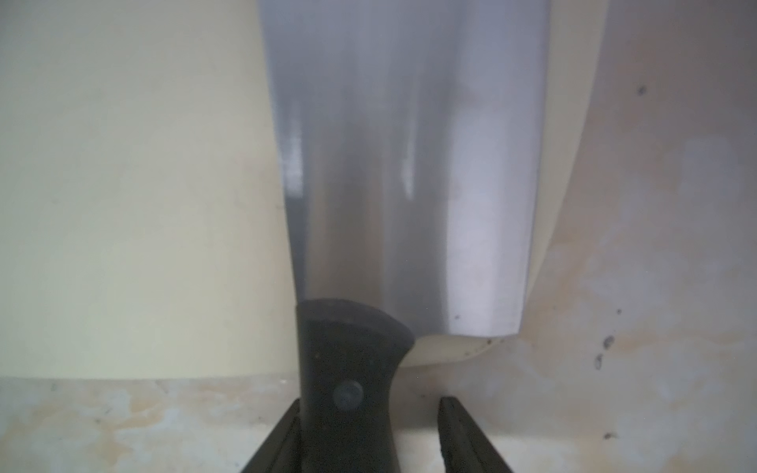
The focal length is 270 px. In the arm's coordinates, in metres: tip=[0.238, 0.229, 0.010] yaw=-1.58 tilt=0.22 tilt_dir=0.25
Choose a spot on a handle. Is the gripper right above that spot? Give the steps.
Handle: pixel (348, 389)
Spot straight below the gripper: (376, 394)
Gap right in the picture ≈ -0.006 m
Gap up in the picture ≈ 0.017 m
Picture right, in the arm's axes = (cos(yaw), sin(yaw)) = (cos(-1.58), sin(-1.58)) = (-0.009, -1.000)
Picture up, in the arm's axes = (-sin(yaw), cos(yaw)) = (1.000, -0.009)
Move = gap right × picture right + gap up × picture up = -0.006 × (-0.009, -1.000) + 0.017 × (1.000, -0.009) = (0.017, 0.006) m
New position = tip + move = (0.238, 0.229) + (0.017, 0.006) = (0.255, 0.235) m
Length of the move = √(0.017² + 0.006²) = 0.018 m
Lined up (within 0.02 m)? 0.018 < 0.02, so yes
